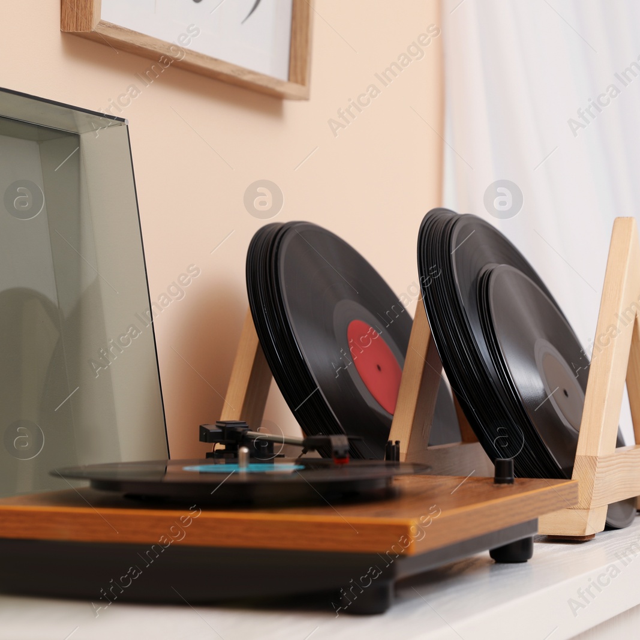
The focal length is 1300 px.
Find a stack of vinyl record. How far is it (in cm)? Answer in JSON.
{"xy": [504, 347], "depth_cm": 113.3}
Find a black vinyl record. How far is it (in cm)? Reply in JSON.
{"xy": [244, 481], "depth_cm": 86.7}
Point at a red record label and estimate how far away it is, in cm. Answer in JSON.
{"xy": [374, 364], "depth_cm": 134.7}
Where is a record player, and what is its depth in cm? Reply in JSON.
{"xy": [252, 527], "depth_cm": 86.1}
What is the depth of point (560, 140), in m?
1.782
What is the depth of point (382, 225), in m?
1.702
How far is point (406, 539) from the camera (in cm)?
83.5
